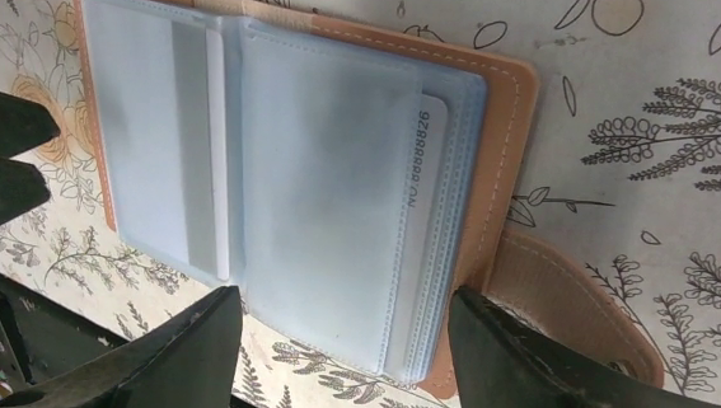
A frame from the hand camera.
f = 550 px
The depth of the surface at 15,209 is 15.7 cm.
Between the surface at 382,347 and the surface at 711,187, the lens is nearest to the surface at 711,187.
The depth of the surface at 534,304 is 14.1 cm.
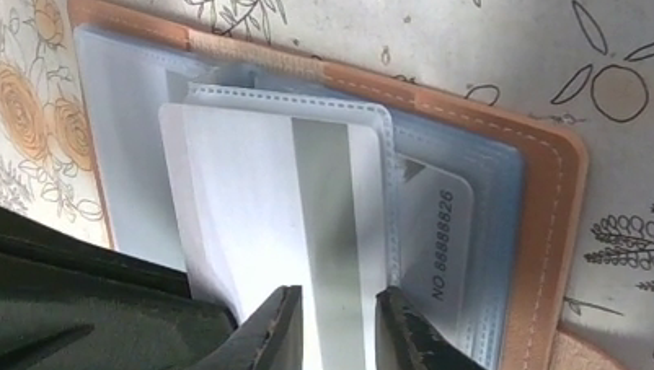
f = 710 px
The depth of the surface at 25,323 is 15.9 cm.
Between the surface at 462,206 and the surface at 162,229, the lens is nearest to the surface at 462,206.
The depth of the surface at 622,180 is 11.6 cm.
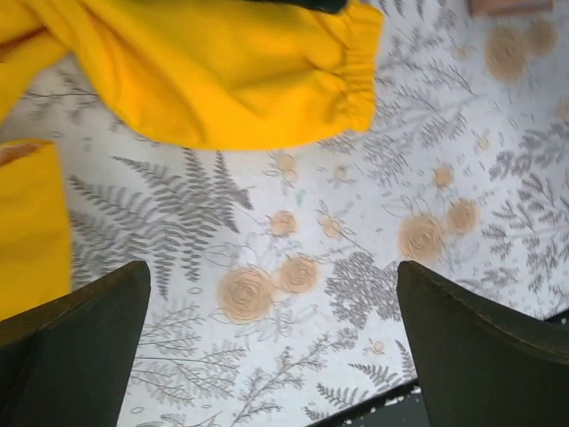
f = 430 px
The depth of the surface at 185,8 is 26.0 cm.
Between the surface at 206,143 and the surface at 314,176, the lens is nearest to the surface at 206,143.
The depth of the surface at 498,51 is 35.2 cm.
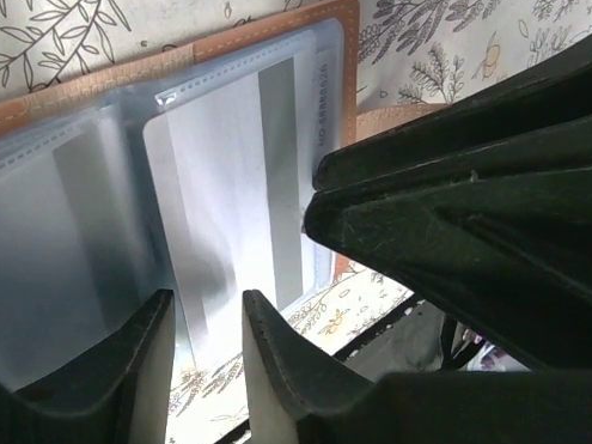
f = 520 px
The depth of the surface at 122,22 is 11.1 cm.
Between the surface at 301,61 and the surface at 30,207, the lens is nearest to the surface at 30,207.
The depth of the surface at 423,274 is 14.0 cm.
